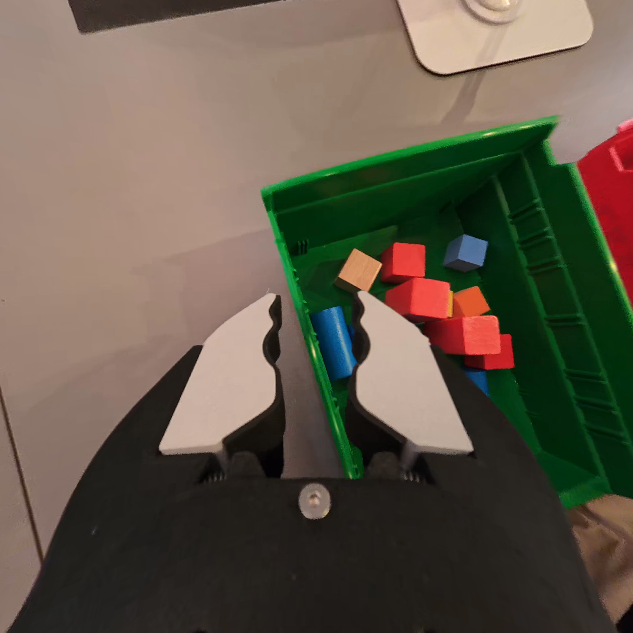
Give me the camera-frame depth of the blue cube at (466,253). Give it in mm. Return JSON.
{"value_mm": 249}
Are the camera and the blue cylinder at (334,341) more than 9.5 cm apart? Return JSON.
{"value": true}
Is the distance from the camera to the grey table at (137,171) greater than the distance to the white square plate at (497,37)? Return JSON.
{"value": false}
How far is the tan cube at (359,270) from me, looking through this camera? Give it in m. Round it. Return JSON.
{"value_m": 0.23}
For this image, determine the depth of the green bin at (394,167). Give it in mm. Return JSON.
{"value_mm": 177}
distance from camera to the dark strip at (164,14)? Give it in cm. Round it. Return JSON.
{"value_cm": 27}
